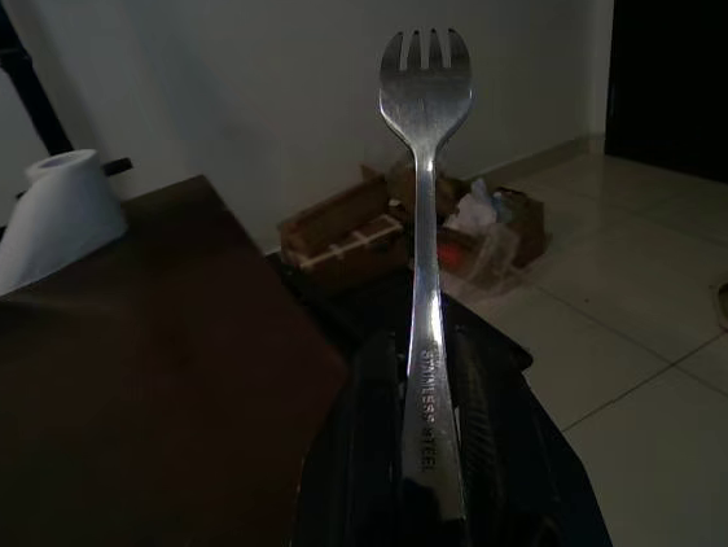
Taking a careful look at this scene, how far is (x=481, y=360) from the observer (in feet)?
0.293

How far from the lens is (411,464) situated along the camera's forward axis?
0.281 feet

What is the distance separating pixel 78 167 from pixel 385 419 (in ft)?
1.868

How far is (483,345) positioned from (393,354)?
0.016 m

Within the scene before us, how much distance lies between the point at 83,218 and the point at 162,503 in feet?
1.303

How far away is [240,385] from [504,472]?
27.7 centimetres

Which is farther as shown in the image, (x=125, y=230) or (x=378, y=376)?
(x=125, y=230)

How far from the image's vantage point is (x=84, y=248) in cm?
56.4

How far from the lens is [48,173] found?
0.536 m

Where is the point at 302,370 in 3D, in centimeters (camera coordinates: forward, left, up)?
(32.6, 3.8, -5.9)

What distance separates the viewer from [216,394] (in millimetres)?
321

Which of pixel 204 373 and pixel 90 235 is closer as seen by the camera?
pixel 204 373

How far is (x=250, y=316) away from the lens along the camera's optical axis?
39.3 cm

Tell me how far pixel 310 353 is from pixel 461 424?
266 mm

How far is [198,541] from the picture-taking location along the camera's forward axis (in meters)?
0.233

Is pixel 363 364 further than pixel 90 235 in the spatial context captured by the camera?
No

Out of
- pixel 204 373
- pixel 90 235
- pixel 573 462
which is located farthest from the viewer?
pixel 90 235

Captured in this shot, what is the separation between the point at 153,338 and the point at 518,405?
0.362 metres

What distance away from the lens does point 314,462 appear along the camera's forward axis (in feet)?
0.249

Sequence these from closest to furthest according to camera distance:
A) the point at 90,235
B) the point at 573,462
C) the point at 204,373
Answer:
1. the point at 573,462
2. the point at 204,373
3. the point at 90,235

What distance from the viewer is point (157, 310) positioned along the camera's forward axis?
16.96 inches

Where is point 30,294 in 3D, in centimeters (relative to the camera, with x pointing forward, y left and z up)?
(51.0, 32.1, -2.1)

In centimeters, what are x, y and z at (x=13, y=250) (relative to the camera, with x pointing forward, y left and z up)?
(52.2, 34.4, 2.2)
